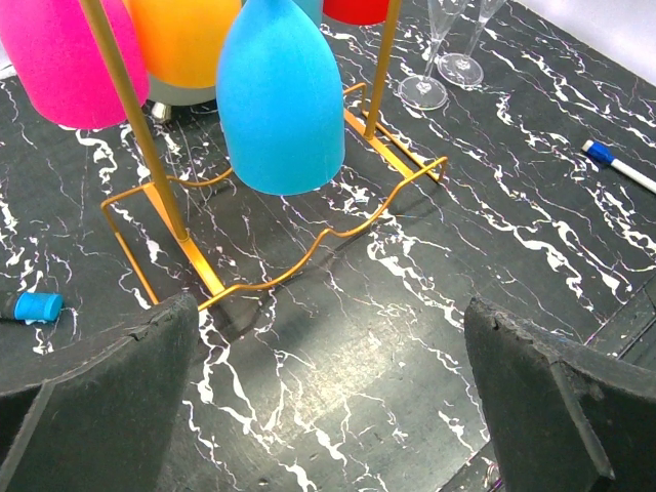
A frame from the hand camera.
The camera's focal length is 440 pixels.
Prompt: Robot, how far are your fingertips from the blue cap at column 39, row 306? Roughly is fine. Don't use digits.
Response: three hundred seventy-five millimetres

